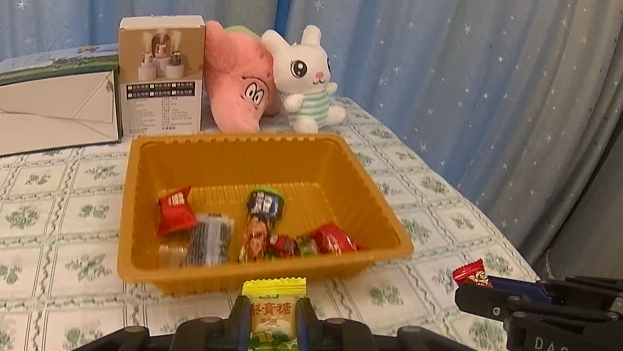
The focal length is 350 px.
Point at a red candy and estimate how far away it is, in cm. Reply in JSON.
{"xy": [176, 214], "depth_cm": 35.2}
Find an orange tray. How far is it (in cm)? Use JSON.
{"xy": [321, 179], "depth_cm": 46.1}
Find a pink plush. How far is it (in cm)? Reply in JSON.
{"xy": [238, 67], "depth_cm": 52.1}
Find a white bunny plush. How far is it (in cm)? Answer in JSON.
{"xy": [301, 65], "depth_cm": 51.3}
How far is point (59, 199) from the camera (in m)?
0.38
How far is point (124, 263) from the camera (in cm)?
25.4
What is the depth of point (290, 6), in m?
0.63
